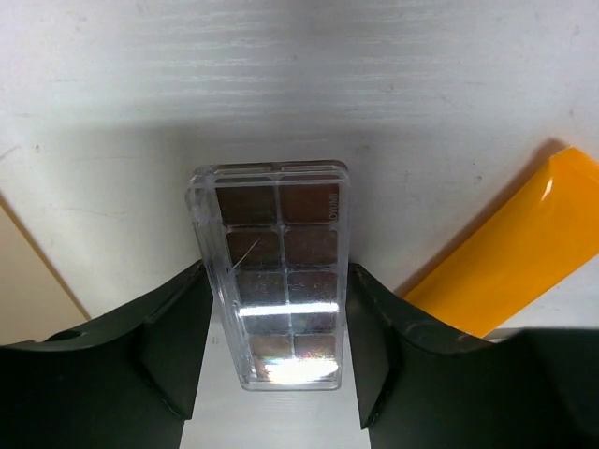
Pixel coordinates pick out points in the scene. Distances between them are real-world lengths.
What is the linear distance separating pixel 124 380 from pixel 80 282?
0.344 ft

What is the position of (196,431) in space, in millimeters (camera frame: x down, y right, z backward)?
(143, -68, -256)

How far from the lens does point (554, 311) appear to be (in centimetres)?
16.5

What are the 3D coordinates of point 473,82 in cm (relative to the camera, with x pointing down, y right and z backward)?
(-4.1, 5.1, -10.2)

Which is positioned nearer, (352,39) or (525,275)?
(352,39)

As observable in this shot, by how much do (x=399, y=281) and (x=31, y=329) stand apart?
160 millimetres

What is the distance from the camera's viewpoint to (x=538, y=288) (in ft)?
0.43

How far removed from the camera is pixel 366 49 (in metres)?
0.10

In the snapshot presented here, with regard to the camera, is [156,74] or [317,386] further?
[317,386]

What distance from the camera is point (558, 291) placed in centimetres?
15.7

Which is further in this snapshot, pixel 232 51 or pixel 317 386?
pixel 317 386

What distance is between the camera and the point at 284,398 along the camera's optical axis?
0.22 meters

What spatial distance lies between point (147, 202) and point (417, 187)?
9.4 cm

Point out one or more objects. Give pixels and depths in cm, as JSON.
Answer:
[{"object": "palette", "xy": [282, 271], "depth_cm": 14.3}]

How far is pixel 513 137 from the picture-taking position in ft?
0.37

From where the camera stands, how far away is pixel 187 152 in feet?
0.39

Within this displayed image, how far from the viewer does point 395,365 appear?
0.243ft

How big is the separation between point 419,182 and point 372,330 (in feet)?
0.18
